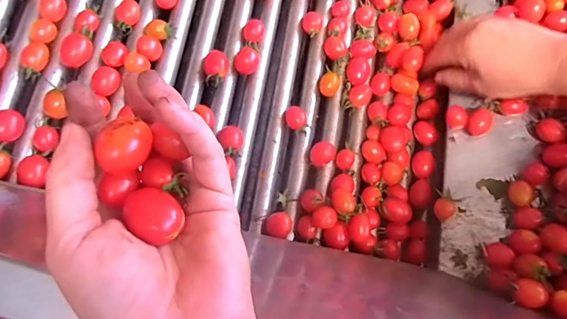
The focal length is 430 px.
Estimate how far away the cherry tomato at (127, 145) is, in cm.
20.5
